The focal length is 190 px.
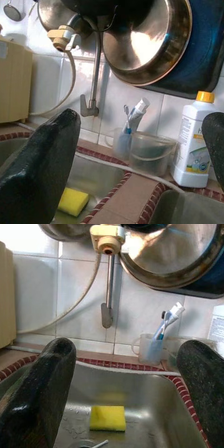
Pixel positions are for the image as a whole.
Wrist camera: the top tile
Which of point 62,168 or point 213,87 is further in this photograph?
point 213,87

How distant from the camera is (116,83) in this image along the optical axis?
579 millimetres

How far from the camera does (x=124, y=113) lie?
22.53 inches

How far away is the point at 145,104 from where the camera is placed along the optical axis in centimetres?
45.9

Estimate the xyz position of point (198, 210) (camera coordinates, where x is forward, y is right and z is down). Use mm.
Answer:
(377, 180, 204)

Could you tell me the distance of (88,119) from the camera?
632mm

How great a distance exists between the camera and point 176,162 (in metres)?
0.434

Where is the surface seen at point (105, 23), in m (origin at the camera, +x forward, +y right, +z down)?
(0.481, -0.016, -0.229)

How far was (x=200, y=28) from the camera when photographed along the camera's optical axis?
0.409 m

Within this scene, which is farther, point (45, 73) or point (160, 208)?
point (45, 73)

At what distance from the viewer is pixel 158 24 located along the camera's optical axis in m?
0.415

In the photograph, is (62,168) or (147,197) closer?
(62,168)

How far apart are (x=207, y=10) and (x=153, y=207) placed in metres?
0.432

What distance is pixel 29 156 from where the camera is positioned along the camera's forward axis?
2.38 inches

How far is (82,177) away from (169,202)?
256 mm

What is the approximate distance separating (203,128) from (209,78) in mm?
380

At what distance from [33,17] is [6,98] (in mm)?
332
